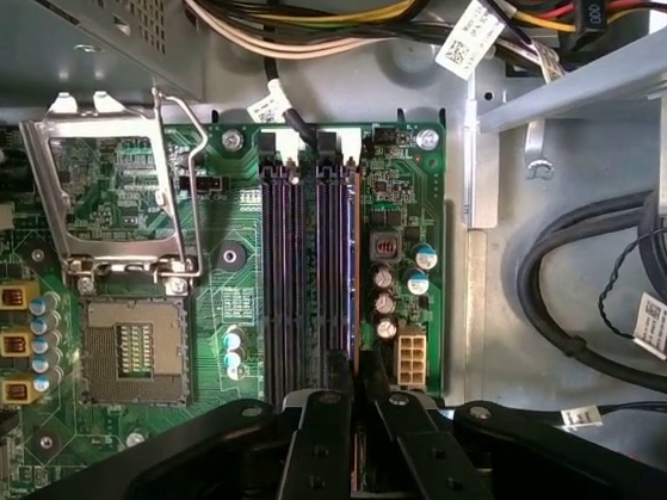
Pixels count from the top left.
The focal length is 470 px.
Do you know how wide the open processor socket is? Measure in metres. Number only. 0.039
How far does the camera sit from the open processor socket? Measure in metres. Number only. 0.180
